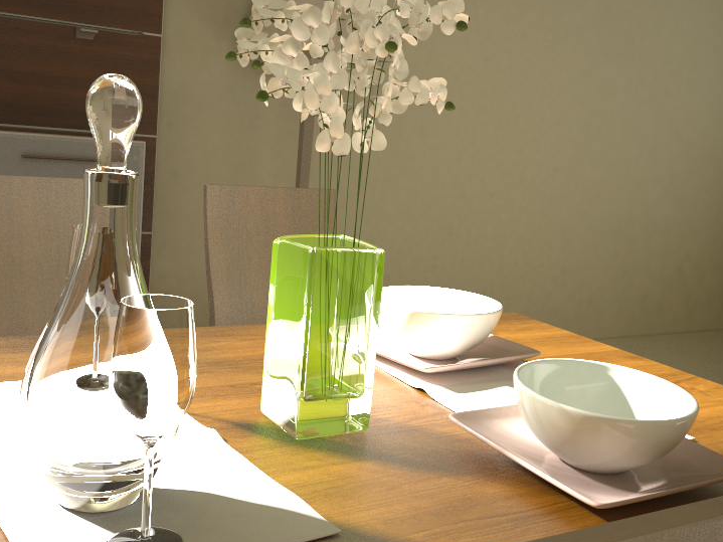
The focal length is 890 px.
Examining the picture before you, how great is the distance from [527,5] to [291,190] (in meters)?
2.92

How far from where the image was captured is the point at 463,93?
4560mm

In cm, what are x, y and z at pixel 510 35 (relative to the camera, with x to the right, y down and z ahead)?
(78, -123, 465)

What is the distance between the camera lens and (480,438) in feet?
3.65

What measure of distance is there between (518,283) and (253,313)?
10.2 ft

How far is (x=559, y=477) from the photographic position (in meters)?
1.06

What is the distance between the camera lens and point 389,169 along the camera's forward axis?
4.42 meters

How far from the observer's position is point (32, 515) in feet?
2.89

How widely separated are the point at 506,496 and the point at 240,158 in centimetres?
315

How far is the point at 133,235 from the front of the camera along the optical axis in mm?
878

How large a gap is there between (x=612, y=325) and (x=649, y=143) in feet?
3.74

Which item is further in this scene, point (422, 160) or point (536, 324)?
point (422, 160)

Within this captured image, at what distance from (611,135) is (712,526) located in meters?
4.97

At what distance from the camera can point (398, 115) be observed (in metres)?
4.39

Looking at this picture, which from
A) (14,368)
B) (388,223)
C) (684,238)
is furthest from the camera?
(684,238)

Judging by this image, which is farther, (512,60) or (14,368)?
(512,60)

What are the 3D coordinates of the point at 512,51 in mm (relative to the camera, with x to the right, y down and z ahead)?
(795, -1155, 4673)

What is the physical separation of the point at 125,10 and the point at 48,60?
36 centimetres

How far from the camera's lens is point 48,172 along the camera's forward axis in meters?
3.23

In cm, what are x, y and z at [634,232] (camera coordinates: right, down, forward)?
(168, -24, 543)

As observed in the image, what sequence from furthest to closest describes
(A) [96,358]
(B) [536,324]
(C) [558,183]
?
(C) [558,183]
(B) [536,324]
(A) [96,358]

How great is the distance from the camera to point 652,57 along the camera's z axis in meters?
5.22

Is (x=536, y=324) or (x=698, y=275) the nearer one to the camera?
(x=536, y=324)
